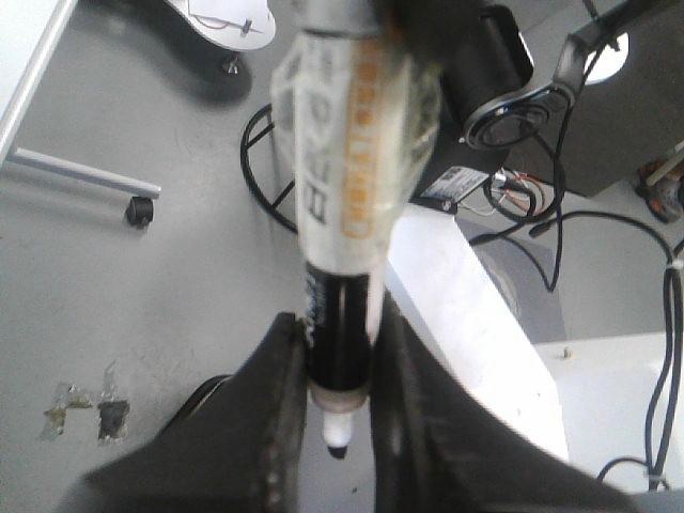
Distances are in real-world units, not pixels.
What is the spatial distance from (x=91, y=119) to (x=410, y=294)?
1.040 m

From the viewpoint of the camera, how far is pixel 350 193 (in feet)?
0.267

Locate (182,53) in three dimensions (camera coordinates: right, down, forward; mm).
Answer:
(-442, -491, 1450)

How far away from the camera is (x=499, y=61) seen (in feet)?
1.205

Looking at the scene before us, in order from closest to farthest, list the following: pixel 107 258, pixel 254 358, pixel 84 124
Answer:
pixel 254 358, pixel 107 258, pixel 84 124

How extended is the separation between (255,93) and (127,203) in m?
0.535

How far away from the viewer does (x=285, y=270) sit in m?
1.287

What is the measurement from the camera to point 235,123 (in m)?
1.426

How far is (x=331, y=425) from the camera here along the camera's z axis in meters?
0.106

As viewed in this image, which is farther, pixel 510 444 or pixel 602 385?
pixel 602 385

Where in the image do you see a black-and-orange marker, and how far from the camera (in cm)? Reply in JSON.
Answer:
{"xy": [347, 214], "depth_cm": 8.3}

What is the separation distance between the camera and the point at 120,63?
133.6 cm

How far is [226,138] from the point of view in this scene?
1.386m

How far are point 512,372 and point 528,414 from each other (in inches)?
1.73

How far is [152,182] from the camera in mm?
1222

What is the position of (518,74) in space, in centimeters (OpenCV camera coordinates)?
(12.3, -11.1, 36.8)

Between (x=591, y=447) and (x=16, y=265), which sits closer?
(x=591, y=447)

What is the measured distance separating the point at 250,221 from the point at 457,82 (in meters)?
0.968
